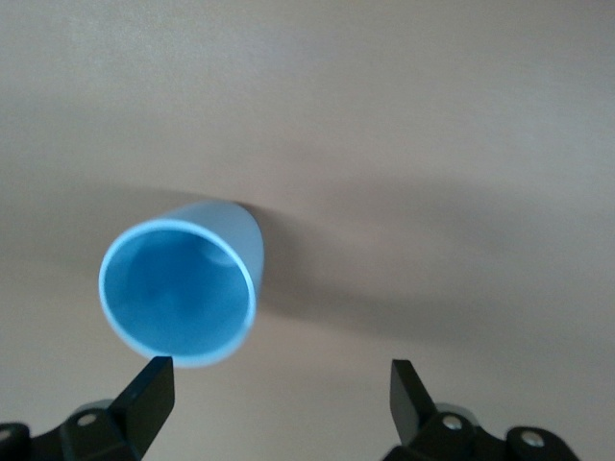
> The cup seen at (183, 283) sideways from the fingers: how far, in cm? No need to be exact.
With respect to the gripper tips, the lateral displacement of the cup seen at (183, 283) is 8 centimetres to the left.
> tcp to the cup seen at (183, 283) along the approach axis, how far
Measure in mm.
The approach-axis offset between the TCP and the cup seen at (183, 283) is 93 millimetres.
